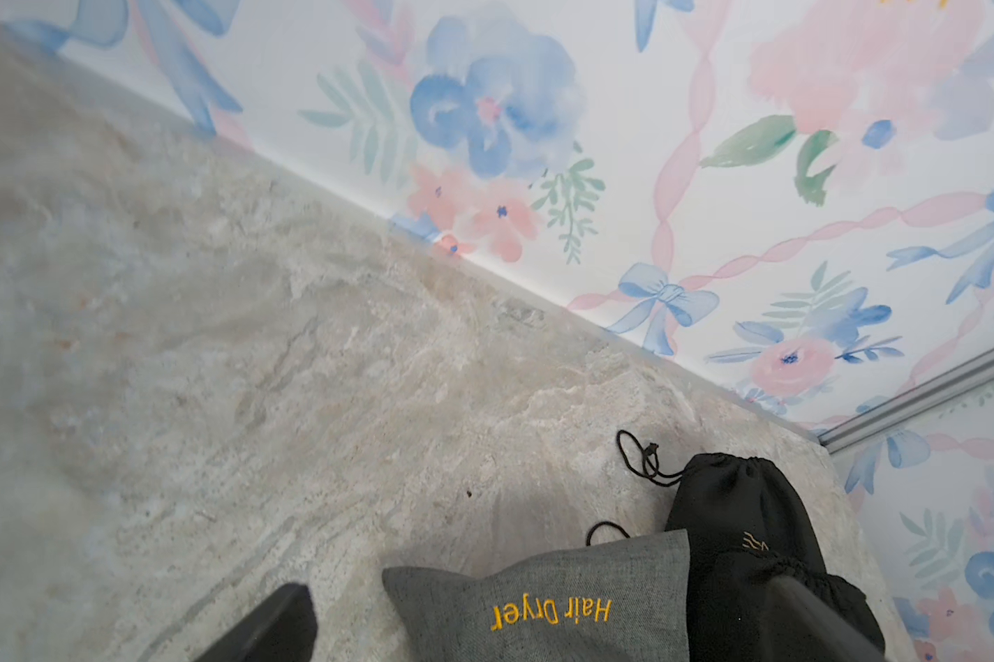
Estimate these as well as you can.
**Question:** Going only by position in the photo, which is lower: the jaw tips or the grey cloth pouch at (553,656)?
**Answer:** The grey cloth pouch at (553,656).

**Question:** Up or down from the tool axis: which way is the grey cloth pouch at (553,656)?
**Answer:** Down.

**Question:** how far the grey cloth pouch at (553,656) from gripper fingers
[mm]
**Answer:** 196 millimeters.

